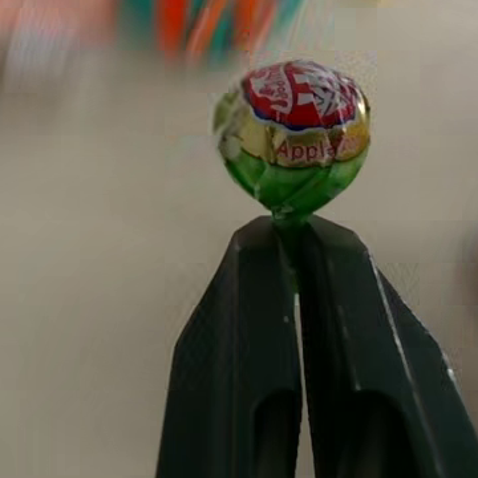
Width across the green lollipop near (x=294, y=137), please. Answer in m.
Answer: Maybe 0.027 m.
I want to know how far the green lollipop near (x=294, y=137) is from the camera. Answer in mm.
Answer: 82 mm.
